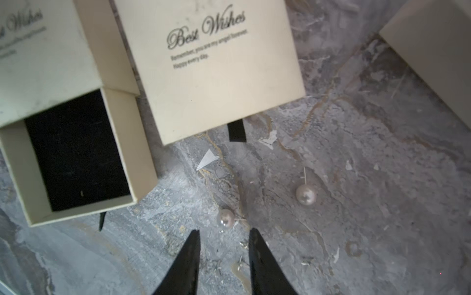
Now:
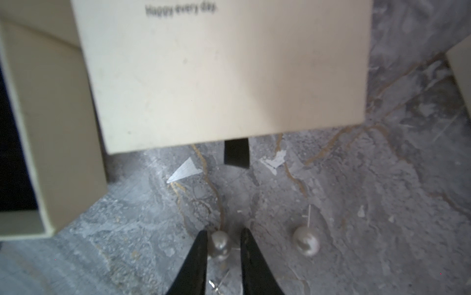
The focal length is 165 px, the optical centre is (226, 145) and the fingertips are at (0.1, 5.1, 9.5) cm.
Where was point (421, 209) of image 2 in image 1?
[399, 154]
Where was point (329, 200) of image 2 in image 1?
[319, 161]
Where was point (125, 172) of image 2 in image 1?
[168, 168]
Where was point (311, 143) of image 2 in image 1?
[294, 120]
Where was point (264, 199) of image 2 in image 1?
[268, 170]
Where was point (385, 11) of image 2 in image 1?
[323, 18]
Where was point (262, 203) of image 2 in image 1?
[267, 173]
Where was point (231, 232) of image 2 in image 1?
[249, 199]
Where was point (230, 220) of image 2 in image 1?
[246, 190]
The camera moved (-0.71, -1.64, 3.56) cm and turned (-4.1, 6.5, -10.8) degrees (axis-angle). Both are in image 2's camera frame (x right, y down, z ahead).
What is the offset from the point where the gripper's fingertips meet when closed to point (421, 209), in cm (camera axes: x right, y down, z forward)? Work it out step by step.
In image 1: (399, 154)
Lens distortion: small
Corrected for the turn = (399, 154) rotated by (4.1, -6.5, 10.8) degrees = (360, 169)
Shift in x = 360 - 421 = -61 px
Pixels from centre = 360 - 226 = 134 px
Depth = (focal length * move right - pixels from centre * move ahead) / shift = (165 * (-0.71) - 134 * 3.56) / (-61) = (-117.15 - 477.04) / (-61) = -594.19 / (-61) = 9.7 cm
Right of the camera ~ 11.6 cm
Down from the camera ~ 3.5 cm
Offset = (right, down, depth) - fingertips = (11.6, 3.5, 9.7) - (0.1, 5.1, 9.5) = (11.5, -1.6, 0.2) cm
If I closed now, would that point be between the fingertips? no
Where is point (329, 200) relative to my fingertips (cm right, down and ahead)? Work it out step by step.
In image 1: (319, 161)
Lens distortion: small
Corrected for the turn = (319, 161) rotated by (4.1, -6.5, 10.8) degrees = (292, 163)
Shift in x = 292 - 329 = -37 px
Pixels from centre = 292 - 226 = 66 px
Depth = (focal length * move right - pixels from centre * move ahead) / shift = (165 * (-0.71) - 66 * 3.56) / (-37) = (-117.15 - 234.96) / (-37) = -352.11 / (-37) = 9.5 cm
Right of the camera ~ 6.0 cm
Down from the camera ~ 3.0 cm
Offset = (right, down, depth) - fingertips = (6.0, 3.0, 9.5) - (0.1, 5.1, 9.5) = (5.9, -2.1, 0.0) cm
If I closed now, would that point be between the fingertips? no
